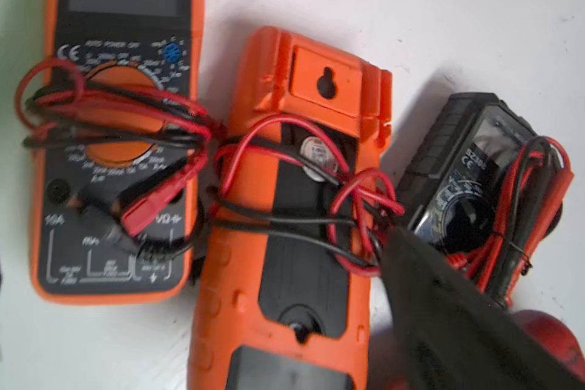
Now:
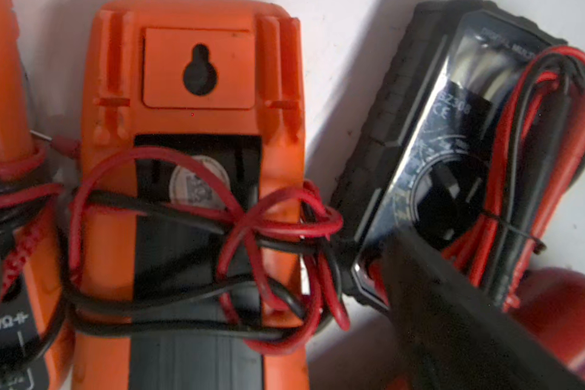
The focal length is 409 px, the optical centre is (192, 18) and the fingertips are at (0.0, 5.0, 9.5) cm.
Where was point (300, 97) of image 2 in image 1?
[388, 118]
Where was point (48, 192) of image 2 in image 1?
[210, 137]
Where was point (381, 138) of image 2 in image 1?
[424, 172]
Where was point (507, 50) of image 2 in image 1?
[511, 135]
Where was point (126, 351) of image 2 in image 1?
[264, 244]
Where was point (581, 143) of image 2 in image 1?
[555, 205]
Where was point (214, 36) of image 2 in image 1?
[338, 65]
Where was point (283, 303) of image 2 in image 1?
[369, 240]
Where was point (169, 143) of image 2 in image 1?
[306, 121]
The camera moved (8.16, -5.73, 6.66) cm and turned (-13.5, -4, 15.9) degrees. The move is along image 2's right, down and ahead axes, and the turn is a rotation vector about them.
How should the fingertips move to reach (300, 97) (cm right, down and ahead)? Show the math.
Same point in image 1: (388, 118)
Lens distortion: small
Corrected for the turn = (388, 118) rotated by (13.5, 4, -15.9) degrees = (428, -40)
Disparity in y = -40 − 97 = -137 px
Pixels from centre = -40 − 18 = -58 px
Depth = (focal length × move down − pixels from centre × move ahead) / disparity = (409 × (-5.73) − (-58) × 6.66) / (-137) = (-2343.57 − (-386.28)) / (-137) = -1957.29 / (-137) = 14.3 cm
Right of the camera ≈ 3.8 cm
Down from the camera ≈ 2.6 cm
From the fingertips = (right, down, depth) − fingertips = (3.8, 2.6, 14.3) − (0.0, 5.0, 9.5) = (3.8, -2.4, 4.8) cm
Between the fingers? no
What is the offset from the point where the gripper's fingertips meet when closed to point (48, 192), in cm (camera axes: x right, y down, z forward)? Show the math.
Same point in image 1: (210, 137)
Lens distortion: small
Corrected for the turn = (210, 137) rotated by (13.5, 4, -15.9) degrees = (255, 26)
Disparity in x = 255 − 48 = 207 px
Pixels from centre = 255 − 192 = 63 px
Depth = (focal length × move right − pixels from centre × move ahead) / disparity = (409 × 8.16 − 63 × 6.66) / 207 = (3337.44 − 419.58) / 207 = 2917.86 / 207 = 14.1 cm
Right of the camera ≈ -4.9 cm
Down from the camera ≈ 5.6 cm
From the fingertips = (right, down, depth) − fingertips = (-4.9, 5.6, 14.1) − (0.0, 5.0, 9.5) = (-4.9, 0.6, 4.6) cm
Between the fingers? no
